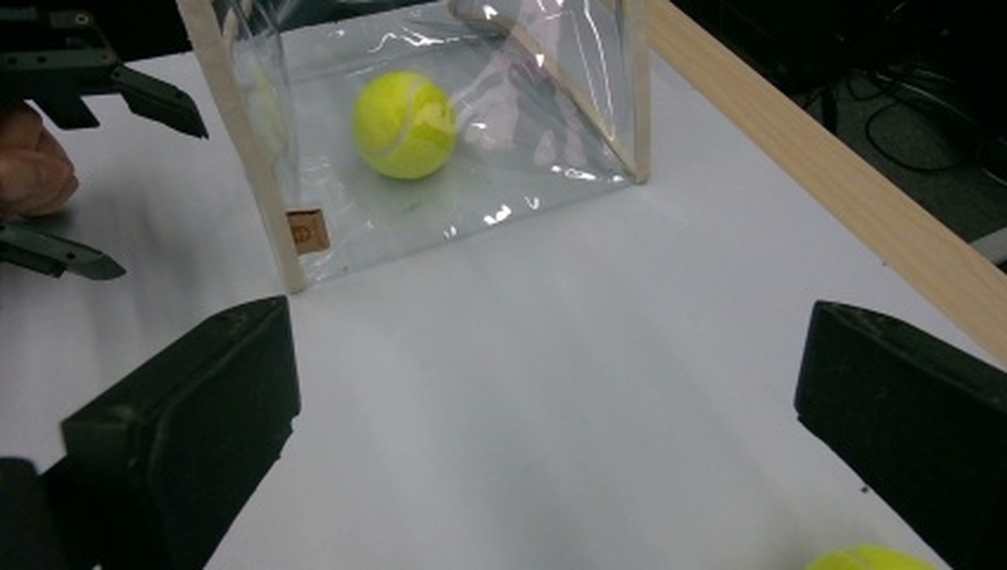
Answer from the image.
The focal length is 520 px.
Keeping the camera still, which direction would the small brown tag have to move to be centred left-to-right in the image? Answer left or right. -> right
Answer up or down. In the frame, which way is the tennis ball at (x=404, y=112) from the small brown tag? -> up
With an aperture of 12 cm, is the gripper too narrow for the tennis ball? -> no
